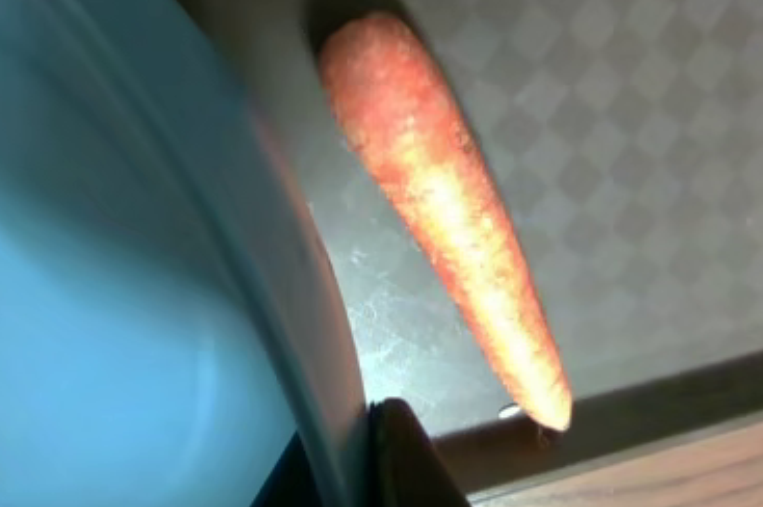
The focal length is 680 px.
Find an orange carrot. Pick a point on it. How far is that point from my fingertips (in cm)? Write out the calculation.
Where the fingertips would meet: pixel (346, 433), depth: about 9.5 cm
Orange carrot: pixel (391, 98), depth: about 15.7 cm
Ahead = object depth - fingertip depth = 15.7 - 9.5 = 6.2 cm
Right of the fingertips: about 1.0 cm
Down from the fingertips: about -5.6 cm
Total distance = sqrt(ahead^2 + right^2 + down^2) = sqrt(6.2^2 + 1.0^2 + (-5.6)^2) = 8.4 cm
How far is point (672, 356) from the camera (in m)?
0.221
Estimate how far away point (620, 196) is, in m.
0.203
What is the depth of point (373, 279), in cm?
19.4
